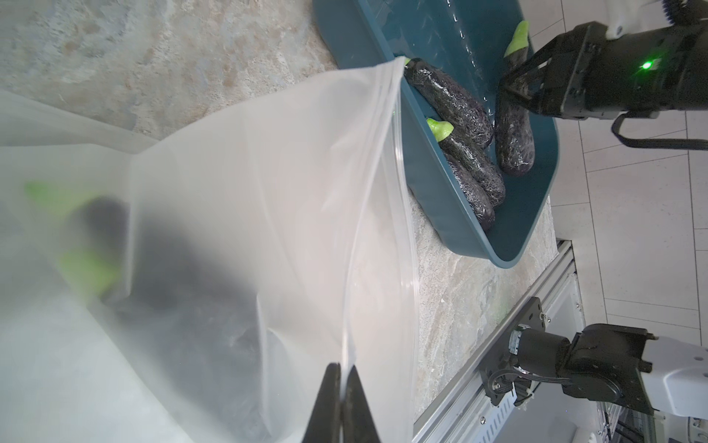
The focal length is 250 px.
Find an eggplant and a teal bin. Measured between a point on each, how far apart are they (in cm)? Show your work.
Eggplant: at (448, 97), depth ≈ 29.6 cm
Teal bin: at (458, 34), depth ≈ 33.7 cm
Offset in the image plane ≈ 10.6 cm
Depth offset = 33.7 - 29.6 = 4.1 cm
Straight-line distance = √(offset in the image plane² + depth offset²) = √(10.6² + 4.1²) = 11.4 cm
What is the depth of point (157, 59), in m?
0.166
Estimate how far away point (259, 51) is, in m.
0.201
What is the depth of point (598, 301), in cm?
55.6
